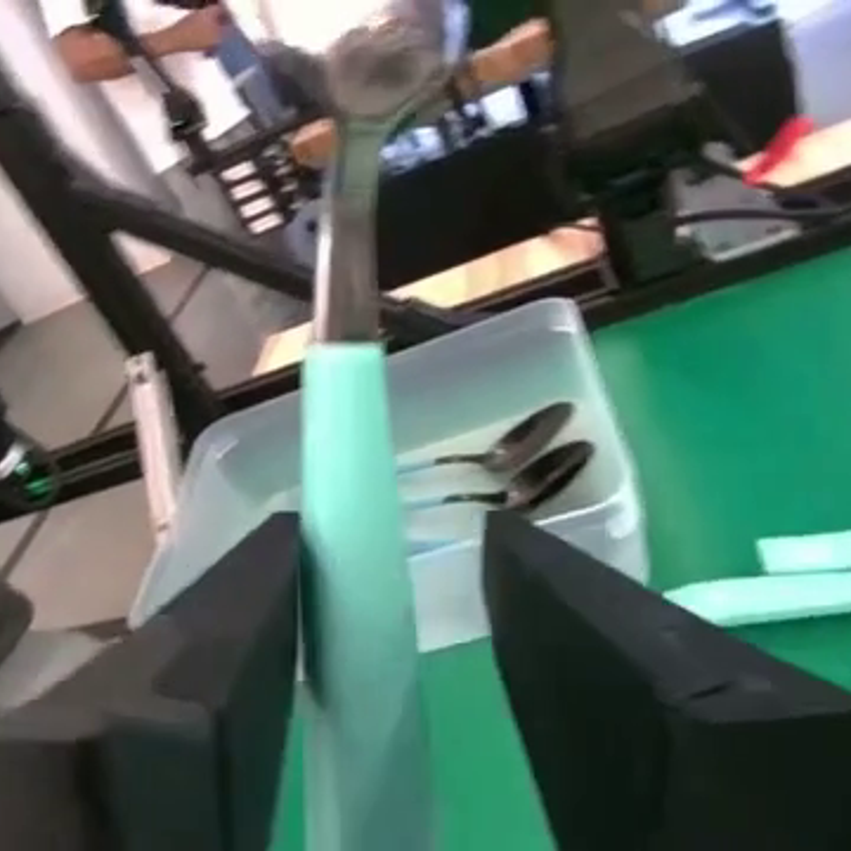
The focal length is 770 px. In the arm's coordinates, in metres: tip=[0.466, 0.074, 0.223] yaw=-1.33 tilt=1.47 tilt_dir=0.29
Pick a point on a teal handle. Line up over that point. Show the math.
Teal handle: at (360, 686)
Going straight down, the gripper lands at: (409, 548)
Gap right in the image ~ -0.008 m
Gap up in the image ~ -0.022 m
Image right, in the arm's axes = (cos(yaw), sin(yaw)) = (cos(-1.33), sin(-1.33)) = (0.238, -0.971)
Image up, in the arm's axes = (-sin(yaw), cos(yaw)) = (0.971, 0.238)
Move = gap right * image right + gap up * image up = -0.008 * (0.238, -0.971) + (-0.022) * (0.971, 0.238) = (-0.023, 0.003) m
Target = tip + move = (0.466, 0.074) + (-0.023, 0.003) = (0.443, 0.077) m
Length of the move = sqrt((-0.023)**2 + 0.003**2) = 0.023 m
Lined up before moving (within 0.02 m)? 0.023 >= 0.02, so no
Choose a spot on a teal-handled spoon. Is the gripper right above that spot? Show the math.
Teal-handled spoon: at (353, 473)
Going straight down, the gripper lands at: (409, 548)
Gap right in the image ~ -0.001 m
Gap up in the image ~ -0.004 m
Image right, in the arm's axes = (cos(yaw), sin(yaw)) = (cos(-1.33), sin(-1.33)) = (0.238, -0.971)
Image up, in the arm's axes = (-sin(yaw), cos(yaw)) = (0.971, 0.238)
Move = gap right * image right + gap up * image up = -0.001 * (0.238, -0.971) + (-0.004) * (0.971, 0.238) = (-0.004, 0.000) m
Target = tip + move = (0.466, 0.074) + (-0.004, 0.000) = (0.462, 0.074) m
Length of the move = sqrt((-0.004)**2 + 0.000**2) = 0.004 m
Lined up (within 0.02 m)? 0.004 < 0.02, so yes
